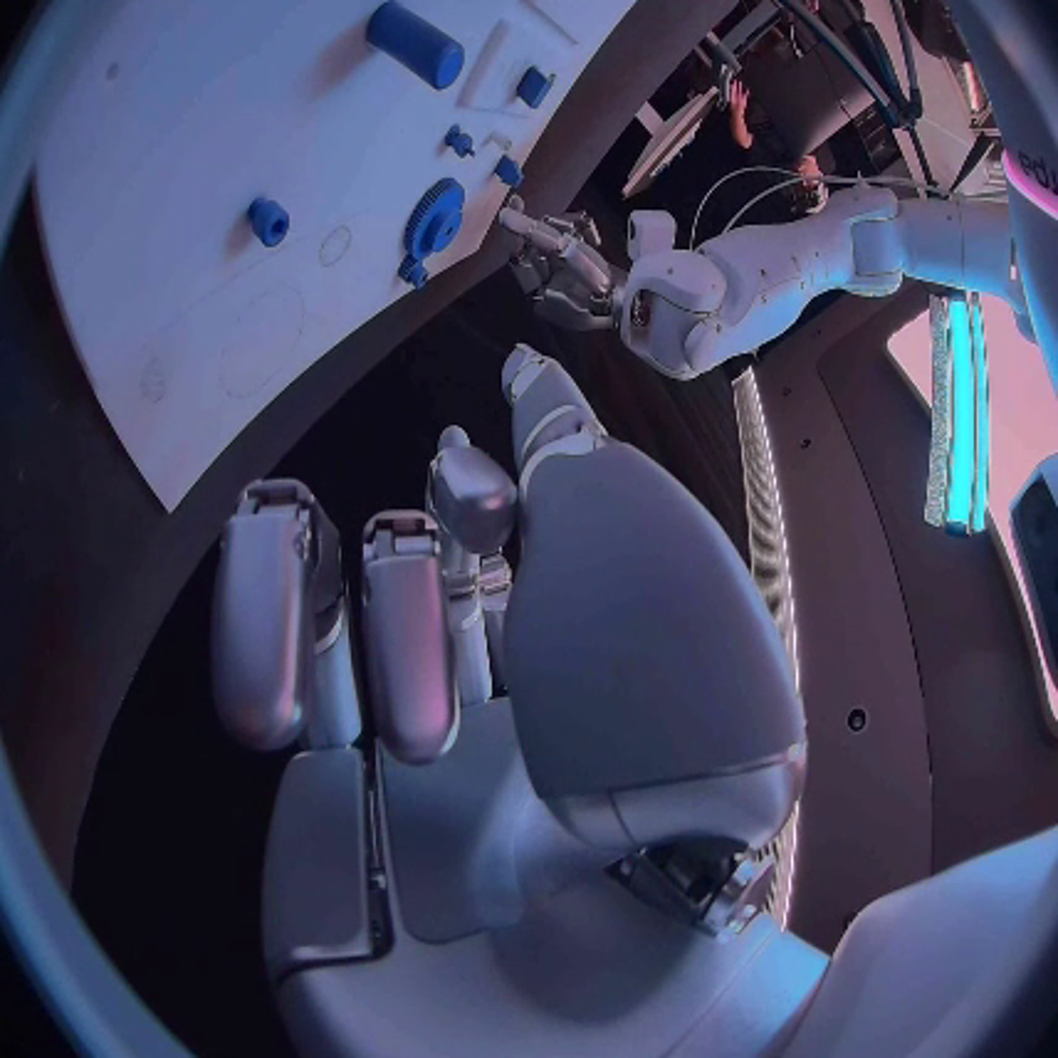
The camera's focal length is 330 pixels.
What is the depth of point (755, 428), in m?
2.067
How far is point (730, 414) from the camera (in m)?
2.224
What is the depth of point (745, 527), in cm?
168.1
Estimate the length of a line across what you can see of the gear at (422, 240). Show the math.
Physical size ≈ 7.8 cm
Endpoints: (399, 276), (459, 185)
Apparent size = √((459 − 399)² + (276 − 185)²) = 109 px
